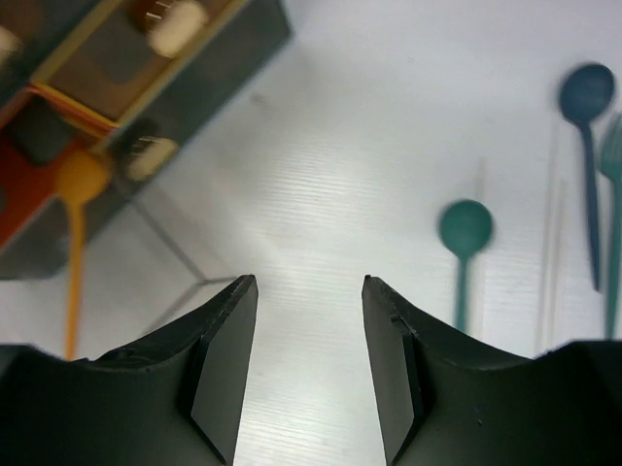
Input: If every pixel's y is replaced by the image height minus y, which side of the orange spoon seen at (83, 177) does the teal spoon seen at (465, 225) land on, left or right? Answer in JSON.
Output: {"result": "right"}
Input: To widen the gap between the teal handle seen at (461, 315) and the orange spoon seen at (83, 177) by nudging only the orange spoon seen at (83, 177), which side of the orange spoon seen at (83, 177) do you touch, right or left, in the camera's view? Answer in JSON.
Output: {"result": "right"}
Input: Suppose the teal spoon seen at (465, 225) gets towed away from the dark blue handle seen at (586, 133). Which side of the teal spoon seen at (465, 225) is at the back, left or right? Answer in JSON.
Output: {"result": "right"}
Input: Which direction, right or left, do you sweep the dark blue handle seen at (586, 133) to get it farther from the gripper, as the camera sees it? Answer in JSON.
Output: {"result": "right"}
